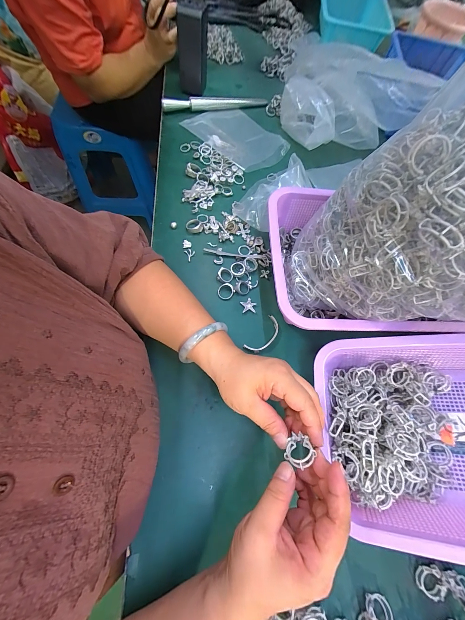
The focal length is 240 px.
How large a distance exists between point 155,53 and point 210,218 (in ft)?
1.546

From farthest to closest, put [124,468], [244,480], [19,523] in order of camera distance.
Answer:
[244,480] > [124,468] > [19,523]

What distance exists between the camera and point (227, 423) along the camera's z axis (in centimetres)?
31.0

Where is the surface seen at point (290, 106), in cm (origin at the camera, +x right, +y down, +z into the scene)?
(12.4, -43.2, 51.7)

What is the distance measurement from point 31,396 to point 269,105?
69.8 cm

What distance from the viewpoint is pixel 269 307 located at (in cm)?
37.5

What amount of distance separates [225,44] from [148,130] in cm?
35.8

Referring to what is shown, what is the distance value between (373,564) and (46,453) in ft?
1.184

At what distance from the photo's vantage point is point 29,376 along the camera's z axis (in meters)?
0.162

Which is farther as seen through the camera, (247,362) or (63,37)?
(63,37)

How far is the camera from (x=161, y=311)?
28.3 centimetres

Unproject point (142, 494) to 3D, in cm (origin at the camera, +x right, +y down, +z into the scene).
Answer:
(-9.7, 19.8, 26.1)

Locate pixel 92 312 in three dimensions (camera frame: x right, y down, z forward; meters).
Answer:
(-0.127, 0.002, 0.220)

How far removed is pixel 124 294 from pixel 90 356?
0.105 metres

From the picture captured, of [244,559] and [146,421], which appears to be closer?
[244,559]

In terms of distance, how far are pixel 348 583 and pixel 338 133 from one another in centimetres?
67.7

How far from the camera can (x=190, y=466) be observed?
11.29 inches

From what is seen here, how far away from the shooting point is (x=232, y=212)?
1.420 feet

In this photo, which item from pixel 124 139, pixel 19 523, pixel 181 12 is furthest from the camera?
pixel 124 139

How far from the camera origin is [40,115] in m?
1.040

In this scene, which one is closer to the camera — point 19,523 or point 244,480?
point 19,523

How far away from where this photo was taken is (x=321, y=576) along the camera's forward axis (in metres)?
0.168

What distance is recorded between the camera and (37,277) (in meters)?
0.175
